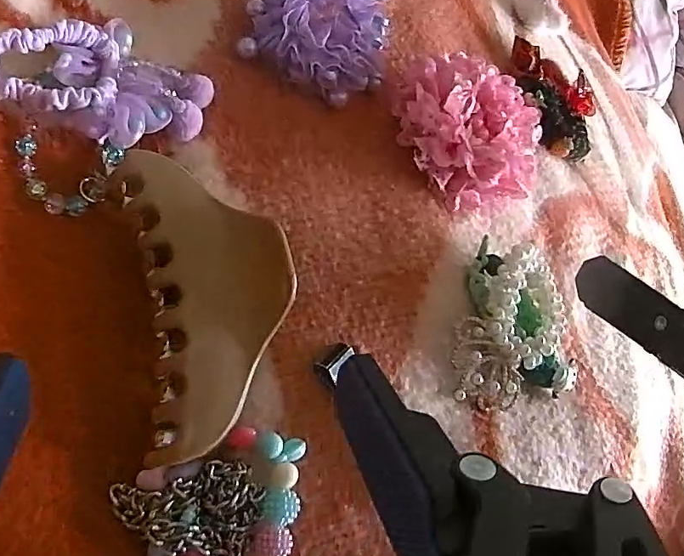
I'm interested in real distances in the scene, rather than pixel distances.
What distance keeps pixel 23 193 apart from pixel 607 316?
8.96 inches

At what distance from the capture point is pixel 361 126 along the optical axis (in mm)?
260

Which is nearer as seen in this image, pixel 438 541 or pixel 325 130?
pixel 438 541

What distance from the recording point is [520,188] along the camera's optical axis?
0.882ft

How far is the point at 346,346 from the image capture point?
0.210m

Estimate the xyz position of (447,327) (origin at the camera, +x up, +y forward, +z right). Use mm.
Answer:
(-23, 243, 50)

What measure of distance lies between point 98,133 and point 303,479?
154 mm

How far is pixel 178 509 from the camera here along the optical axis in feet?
0.522

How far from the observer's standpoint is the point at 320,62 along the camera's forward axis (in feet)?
0.764

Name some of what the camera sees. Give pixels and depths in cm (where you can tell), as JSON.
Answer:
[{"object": "purple flower scrunchie", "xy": [317, 30], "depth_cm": 23.2}, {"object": "lilac scrunchie", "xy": [81, 81], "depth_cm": 18.0}, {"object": "pink flower scrunchie", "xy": [472, 127], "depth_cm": 25.9}, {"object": "small beaded ring", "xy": [62, 173]}]

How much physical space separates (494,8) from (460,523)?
42.3 centimetres

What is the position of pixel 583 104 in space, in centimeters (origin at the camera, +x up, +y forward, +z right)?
(13.2, 39.0, 21.1)

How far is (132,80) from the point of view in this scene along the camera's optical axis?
0.626 ft

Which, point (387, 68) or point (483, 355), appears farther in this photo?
point (387, 68)

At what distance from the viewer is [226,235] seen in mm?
177

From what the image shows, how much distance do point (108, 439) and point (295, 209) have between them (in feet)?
0.399

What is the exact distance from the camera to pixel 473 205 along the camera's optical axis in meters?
0.274

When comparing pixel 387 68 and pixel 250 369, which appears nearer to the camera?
pixel 250 369
